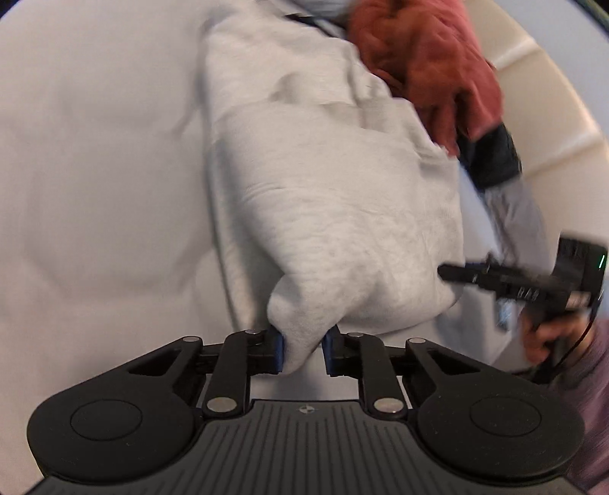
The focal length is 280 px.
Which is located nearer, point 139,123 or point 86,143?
point 86,143

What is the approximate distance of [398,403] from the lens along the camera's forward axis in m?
0.060

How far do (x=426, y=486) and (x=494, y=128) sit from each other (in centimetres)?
65.2

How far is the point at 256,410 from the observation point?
59 millimetres

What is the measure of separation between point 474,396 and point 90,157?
216mm

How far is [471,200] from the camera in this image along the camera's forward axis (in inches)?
21.10

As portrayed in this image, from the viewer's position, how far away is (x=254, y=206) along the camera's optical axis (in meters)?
0.140

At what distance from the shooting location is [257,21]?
0.266 metres

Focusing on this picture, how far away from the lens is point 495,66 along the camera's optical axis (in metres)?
0.810

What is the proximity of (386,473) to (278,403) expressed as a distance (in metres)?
0.031

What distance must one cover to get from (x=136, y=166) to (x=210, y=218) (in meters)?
0.061

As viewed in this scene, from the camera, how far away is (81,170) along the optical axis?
0.128m

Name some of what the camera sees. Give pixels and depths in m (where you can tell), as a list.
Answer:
- dark garment (491, 160): 0.514 m
- cream headboard (551, 95)
- pale grey sweatshirt (335, 213)

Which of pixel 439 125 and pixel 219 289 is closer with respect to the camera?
pixel 219 289

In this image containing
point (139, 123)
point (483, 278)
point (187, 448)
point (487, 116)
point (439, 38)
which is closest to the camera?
point (187, 448)

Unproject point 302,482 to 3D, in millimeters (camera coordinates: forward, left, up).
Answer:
(39, 1, -40)

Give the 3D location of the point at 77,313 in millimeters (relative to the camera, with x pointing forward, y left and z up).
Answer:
(109, 117, -30)

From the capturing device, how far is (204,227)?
170mm
